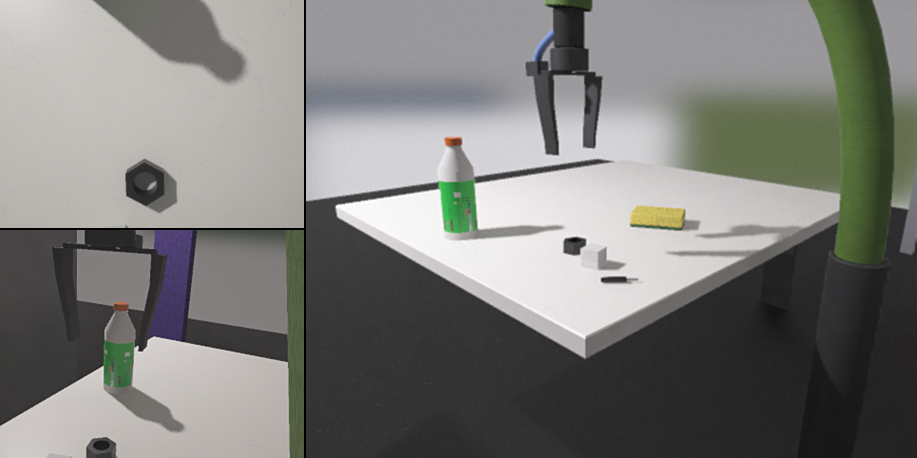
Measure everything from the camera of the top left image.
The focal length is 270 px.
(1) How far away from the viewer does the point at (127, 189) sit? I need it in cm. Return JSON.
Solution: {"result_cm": 27.1}
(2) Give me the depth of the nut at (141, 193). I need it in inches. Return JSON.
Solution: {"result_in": 11.0}
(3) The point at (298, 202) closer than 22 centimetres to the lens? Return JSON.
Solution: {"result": false}
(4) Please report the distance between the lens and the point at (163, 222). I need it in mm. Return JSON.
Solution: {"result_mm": 293}
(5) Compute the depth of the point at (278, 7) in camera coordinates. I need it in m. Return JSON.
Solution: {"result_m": 0.287}
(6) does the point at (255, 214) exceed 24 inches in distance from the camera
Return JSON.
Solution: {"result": false}
